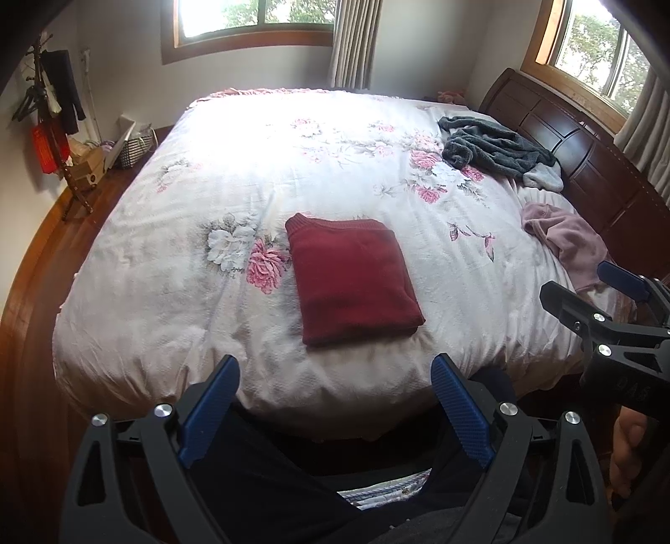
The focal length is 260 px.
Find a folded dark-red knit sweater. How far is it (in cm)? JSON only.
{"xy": [353, 280], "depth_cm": 50.2}
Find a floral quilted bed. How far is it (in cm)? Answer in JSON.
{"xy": [176, 268], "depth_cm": 48.8}
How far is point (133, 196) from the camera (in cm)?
62.3
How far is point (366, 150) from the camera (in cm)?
88.6
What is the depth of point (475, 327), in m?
0.491
